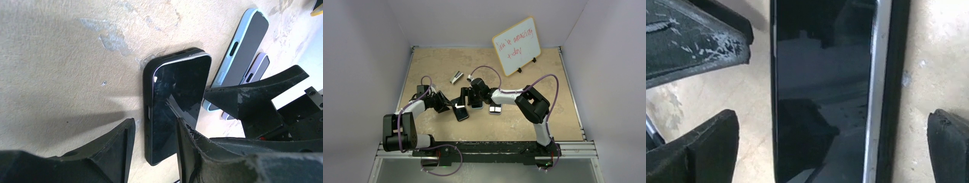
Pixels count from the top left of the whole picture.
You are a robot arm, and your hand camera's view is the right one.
How far away does point (706, 95) sit from the point where this was shot?
Answer:
Maybe 29.1 cm.
What's the as-the-crow-flies distance from point (868, 161) to point (885, 101)?
Answer:
It's about 2.8 cm.
If you stretched a string from the phone at pixel (827, 64) straight to point (965, 67), how long would it be?
Answer:
About 6.1 cm.
how far is the black case at pixel (899, 22) from point (753, 133) in real life
Answer:
14.5 cm
The phone at pixel (827, 64) farther than the black case at pixel (899, 22) by?
Answer:
I'd say 2.6 cm.
Taking depth into account, what's the distance between point (770, 137) and point (793, 12)?
Answer:
Estimated: 9.4 cm.
How far is point (770, 137) from me, looking through this camera?
Answer:
I'd estimate 24.3 cm.
